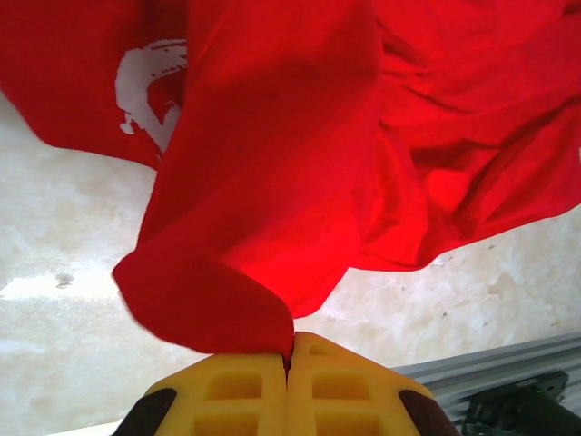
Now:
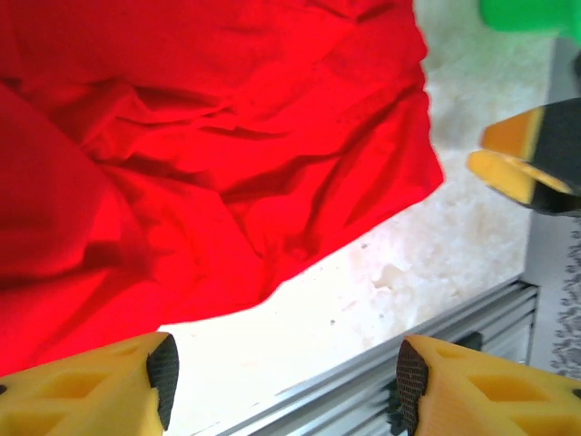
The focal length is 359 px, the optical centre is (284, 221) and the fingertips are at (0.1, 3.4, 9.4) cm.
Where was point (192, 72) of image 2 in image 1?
[419, 29]
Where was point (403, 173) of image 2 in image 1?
[554, 181]
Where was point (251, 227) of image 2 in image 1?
[427, 192]
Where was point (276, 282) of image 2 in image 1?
[432, 252]
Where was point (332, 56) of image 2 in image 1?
[526, 47]
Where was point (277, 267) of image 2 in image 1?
[436, 238]
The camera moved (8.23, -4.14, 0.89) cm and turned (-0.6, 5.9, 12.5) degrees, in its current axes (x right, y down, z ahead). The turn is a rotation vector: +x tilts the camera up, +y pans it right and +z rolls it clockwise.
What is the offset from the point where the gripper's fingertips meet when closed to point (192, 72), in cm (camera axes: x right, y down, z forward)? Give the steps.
Same point in image 1: (419, 29)
Lens distortion: small
Without the rotation = (419, 29) rotated by (0.6, -5.9, -12.5) degrees = (336, 9)
Parallax in x = 336 − 192 = 144 px
Pixels from centre = 336 − 284 = 52 px
Depth = (focal length × move right − pixels from centre × move ahead) ÷ parallax = (359 × 8.23 − 52 × 0.89) ÷ 144 = (2954.57 − 46.28) ÷ 144 = 2908.29 ÷ 144 = 20.2 cm
Right of the camera = (x − centre x) × depth ÷ focal length = (192 − 284) × 20.2 ÷ 359 = -5.2 cm
Down from the camera = (y − centre y) × depth ÷ focal length = (72 − 221) × 20.2 ÷ 359 = -8.4 cm
From the fingertips = (right, down, depth) − fingertips = (-5.2, -8.4, 20.2) − (0.1, 3.4, 9.4) = (-5.3, -11.8, 10.8) cm
Between the fingers? no
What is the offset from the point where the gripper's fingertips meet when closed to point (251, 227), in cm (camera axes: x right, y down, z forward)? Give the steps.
Same point in image 1: (427, 192)
Lens distortion: small
Without the rotation = (427, 192) rotated by (0.6, -5.9, -12.5) degrees = (377, 164)
Parallax in x = 377 − 251 = 126 px
Pixels from centre = 377 − 284 = 93 px
Depth = (focal length × move right − pixels from centre × move ahead) ÷ parallax = (359 × 8.23 − 93 × 0.89) ÷ 126 = (2954.57 − 82.77) ÷ 126 = 2871.8 ÷ 126 = 22.8 cm
Right of the camera = (x − centre x) × depth ÷ focal length = (251 − 284) × 22.8 ÷ 359 = -2.1 cm
Down from the camera = (y − centre y) × depth ÷ focal length = (227 − 221) × 22.8 ÷ 359 = 0.4 cm
From the fingertips = (right, down, depth) − fingertips = (-2.1, 0.4, 22.8) − (0.1, 3.4, 9.4) = (-2.2, -3.0, 13.4) cm
Between the fingers? no
